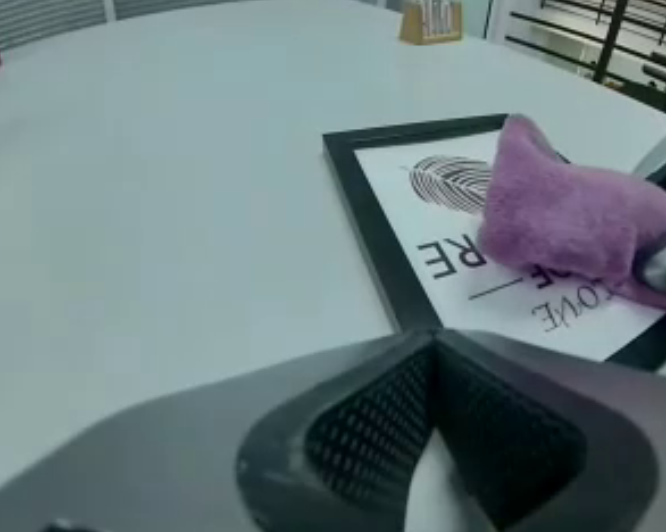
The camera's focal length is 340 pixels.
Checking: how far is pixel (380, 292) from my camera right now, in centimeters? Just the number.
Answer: 14.7
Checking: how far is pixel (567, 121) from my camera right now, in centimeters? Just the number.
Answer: 24.0
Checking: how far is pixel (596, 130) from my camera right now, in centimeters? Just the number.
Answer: 22.8
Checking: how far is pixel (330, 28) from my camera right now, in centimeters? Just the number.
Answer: 46.2
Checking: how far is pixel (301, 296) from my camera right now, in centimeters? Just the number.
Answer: 15.1
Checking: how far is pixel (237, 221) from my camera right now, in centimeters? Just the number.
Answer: 18.4
